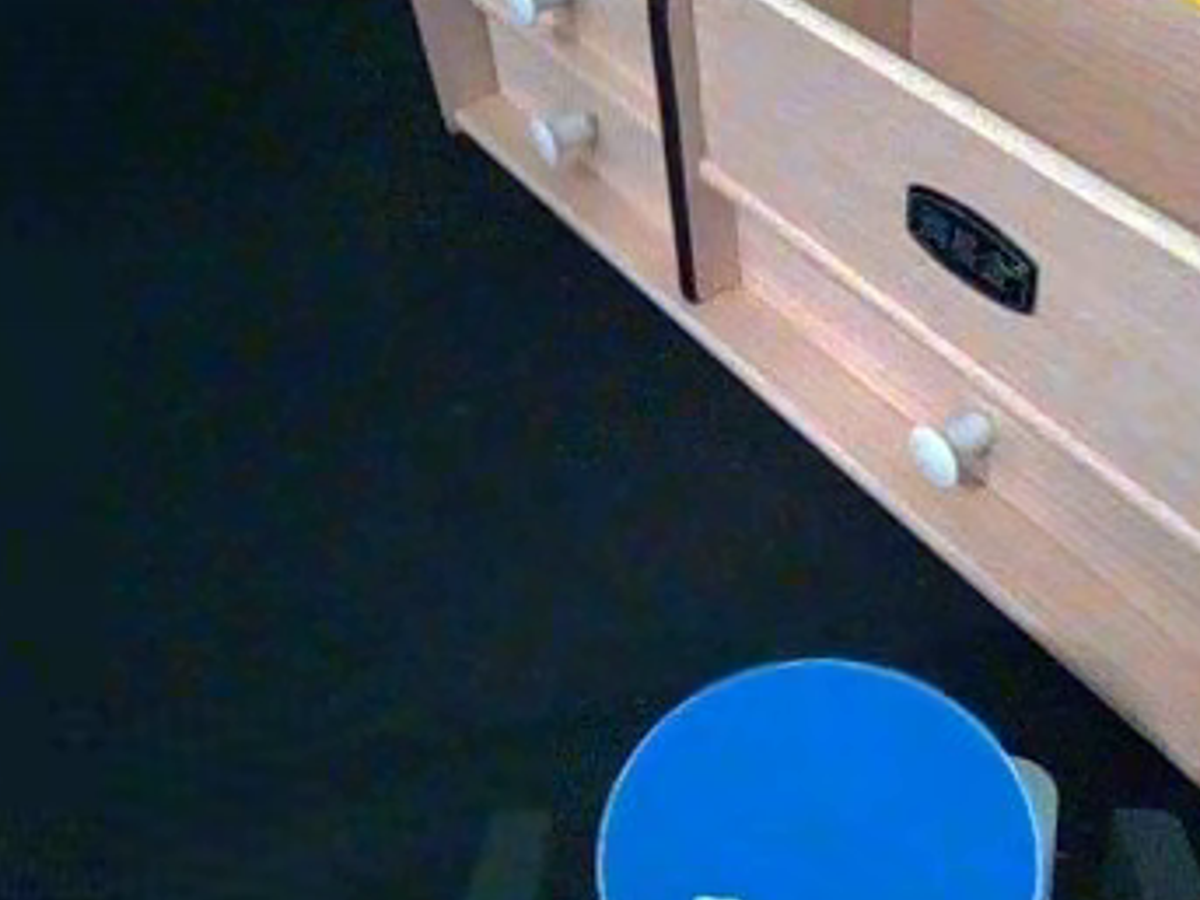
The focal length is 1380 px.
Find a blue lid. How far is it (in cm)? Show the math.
Location: (820, 845)
Endpoints: (600, 868), (1040, 868)
Apparent size = 1040 - 600 = 440 px
Physical size: about 5.0 cm
Distance from the camera = focal length * physical size / apparent size = 1380 * 5.0 / 440 = 15.7 cm
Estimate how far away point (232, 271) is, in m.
0.344
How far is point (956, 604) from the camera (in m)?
0.262
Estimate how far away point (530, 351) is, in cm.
31.8
